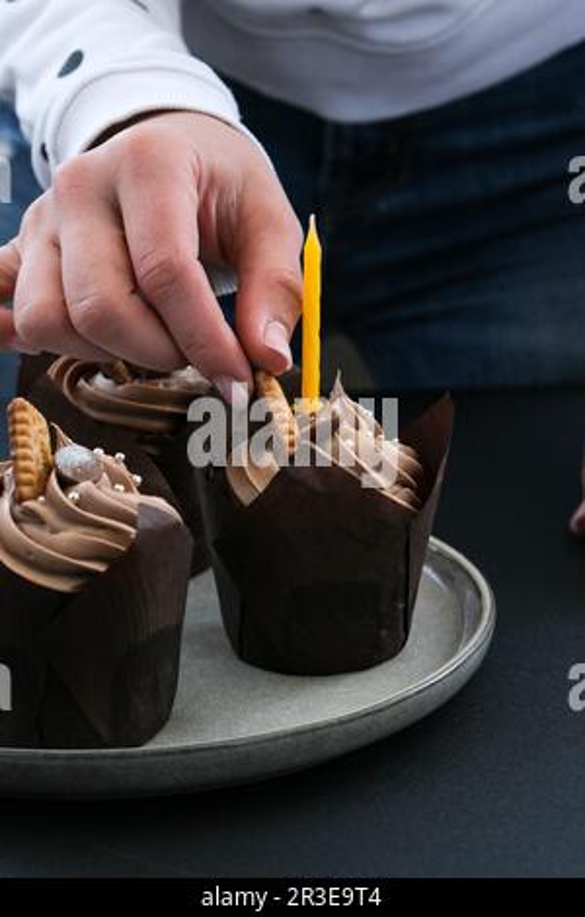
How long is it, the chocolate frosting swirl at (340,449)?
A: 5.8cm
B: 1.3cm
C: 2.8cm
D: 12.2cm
A: 5.8cm
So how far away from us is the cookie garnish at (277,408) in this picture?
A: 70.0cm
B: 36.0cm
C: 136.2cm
A: 70.0cm
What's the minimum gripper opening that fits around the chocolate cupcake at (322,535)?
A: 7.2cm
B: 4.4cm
A: 7.2cm
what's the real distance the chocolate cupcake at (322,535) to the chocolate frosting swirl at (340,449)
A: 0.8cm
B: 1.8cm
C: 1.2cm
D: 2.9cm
D: 2.9cm
